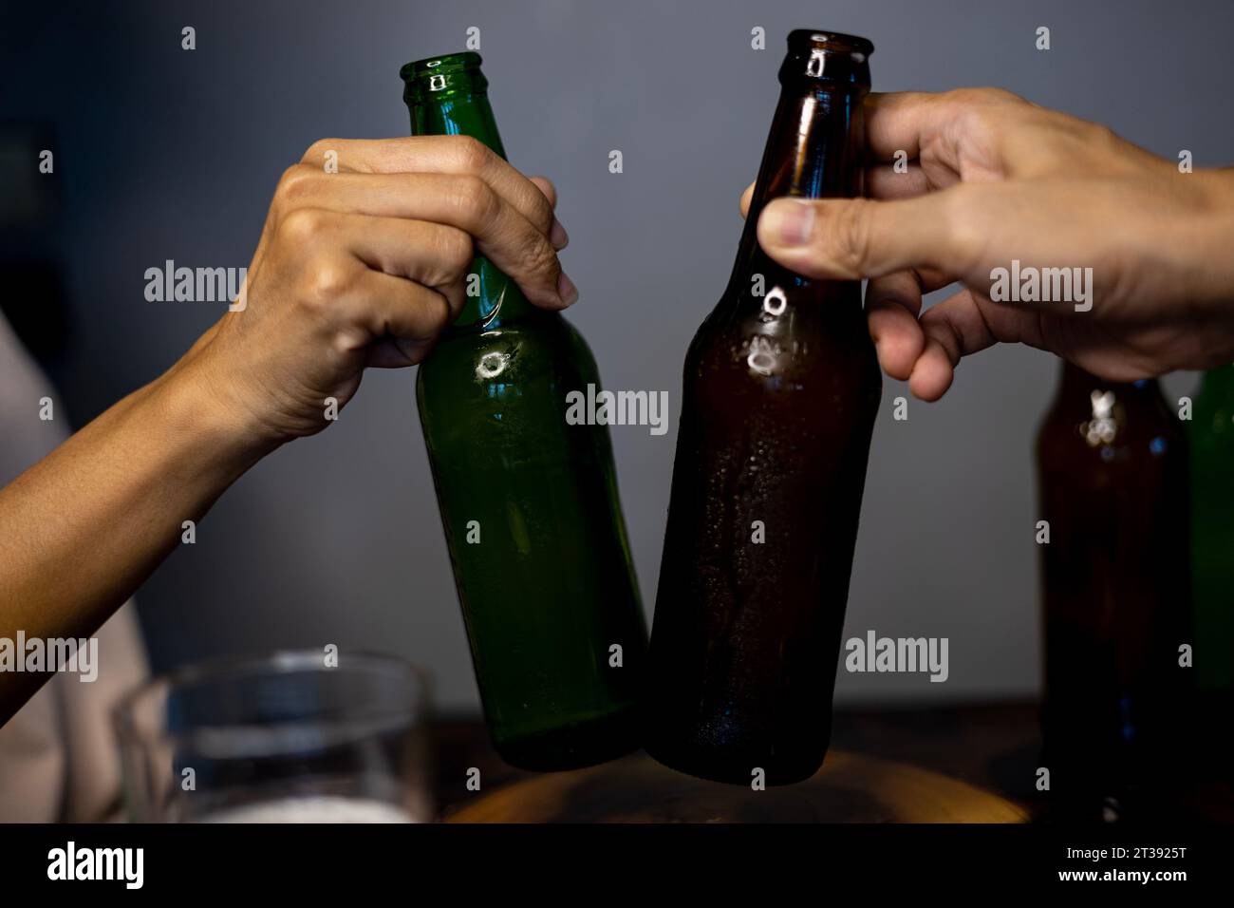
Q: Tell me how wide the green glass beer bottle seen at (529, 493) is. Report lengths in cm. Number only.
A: 5.4
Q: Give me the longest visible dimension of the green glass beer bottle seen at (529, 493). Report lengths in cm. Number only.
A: 22.7
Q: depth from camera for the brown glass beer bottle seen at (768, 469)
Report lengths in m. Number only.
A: 0.519
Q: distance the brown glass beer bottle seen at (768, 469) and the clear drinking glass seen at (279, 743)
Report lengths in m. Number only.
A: 0.160
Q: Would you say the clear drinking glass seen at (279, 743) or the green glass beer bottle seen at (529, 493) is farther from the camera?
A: green glass beer bottle
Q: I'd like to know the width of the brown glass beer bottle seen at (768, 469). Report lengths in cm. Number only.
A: 5.3
